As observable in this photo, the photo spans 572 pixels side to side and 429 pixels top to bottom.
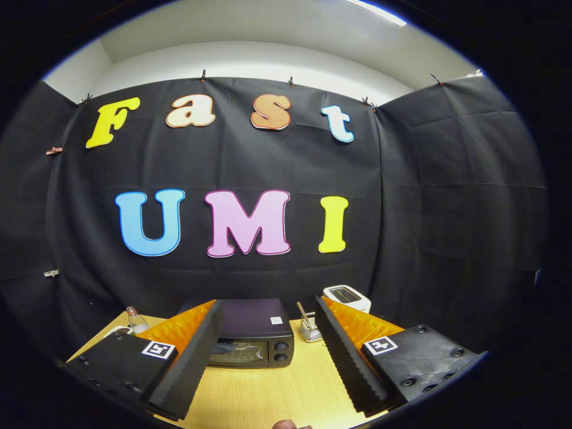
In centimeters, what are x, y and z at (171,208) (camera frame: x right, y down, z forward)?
(-48.6, -3.5, 73.1)

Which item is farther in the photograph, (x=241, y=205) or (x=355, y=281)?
(x=355, y=281)

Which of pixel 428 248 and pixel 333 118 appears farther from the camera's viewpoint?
pixel 333 118

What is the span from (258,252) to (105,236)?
757mm

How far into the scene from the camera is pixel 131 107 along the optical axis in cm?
64.7

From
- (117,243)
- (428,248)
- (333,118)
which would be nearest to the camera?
(117,243)

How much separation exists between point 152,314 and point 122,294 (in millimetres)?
193

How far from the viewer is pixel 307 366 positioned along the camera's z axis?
0.402m

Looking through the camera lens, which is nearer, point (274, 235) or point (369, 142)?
point (274, 235)

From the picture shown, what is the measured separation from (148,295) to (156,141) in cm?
83.9

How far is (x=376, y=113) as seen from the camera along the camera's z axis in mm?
1198

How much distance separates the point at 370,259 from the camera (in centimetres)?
104.7

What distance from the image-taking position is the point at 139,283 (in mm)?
658

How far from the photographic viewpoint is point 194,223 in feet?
2.495

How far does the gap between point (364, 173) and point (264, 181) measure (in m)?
0.607

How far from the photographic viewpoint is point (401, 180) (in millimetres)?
1060

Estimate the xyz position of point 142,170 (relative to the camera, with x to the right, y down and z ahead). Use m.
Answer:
(-0.642, -0.241, 0.687)

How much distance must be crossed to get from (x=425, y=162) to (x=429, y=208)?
300mm

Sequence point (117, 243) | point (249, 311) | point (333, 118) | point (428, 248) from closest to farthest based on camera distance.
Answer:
point (249, 311)
point (117, 243)
point (428, 248)
point (333, 118)

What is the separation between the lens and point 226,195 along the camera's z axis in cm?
80.2

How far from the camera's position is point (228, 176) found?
818 millimetres

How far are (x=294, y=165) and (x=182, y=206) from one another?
561 mm

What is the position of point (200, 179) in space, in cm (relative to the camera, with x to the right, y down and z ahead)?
(-36.8, -18.1, 77.9)
